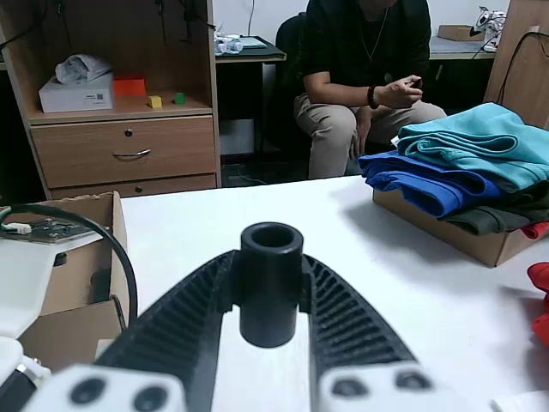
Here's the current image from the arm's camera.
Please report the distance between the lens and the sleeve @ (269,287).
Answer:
12.1 centimeters
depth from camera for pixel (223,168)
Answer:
182.1 centimeters
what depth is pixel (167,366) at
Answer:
8.2 centimeters
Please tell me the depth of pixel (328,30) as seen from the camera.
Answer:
128.5 centimeters
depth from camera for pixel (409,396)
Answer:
7.2 centimeters
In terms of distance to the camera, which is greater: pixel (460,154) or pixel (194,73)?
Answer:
pixel (194,73)
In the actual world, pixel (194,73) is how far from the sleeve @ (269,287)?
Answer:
121.9 centimeters
